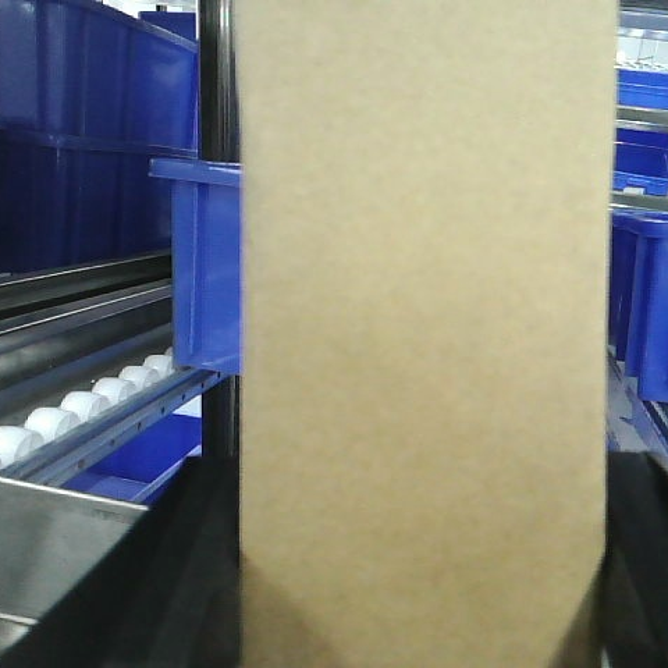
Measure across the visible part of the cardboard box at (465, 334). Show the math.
Real size ~ 4.5 cm
Edges: (244, 334), (606, 334)
Size in pixels = 606 - 244 = 362 px
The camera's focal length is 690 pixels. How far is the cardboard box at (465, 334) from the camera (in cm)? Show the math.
Distance from the camera = focal length * real size / size in pixels = 690 * 4.5 / 362 = 8.6 cm
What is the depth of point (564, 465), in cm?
8.7
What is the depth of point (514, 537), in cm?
8.7
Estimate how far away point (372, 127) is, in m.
0.084
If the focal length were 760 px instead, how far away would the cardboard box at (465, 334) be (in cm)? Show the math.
Distance from the camera = focal length * real size / size in pixels = 760 * 4.5 / 362 = 9.4 cm
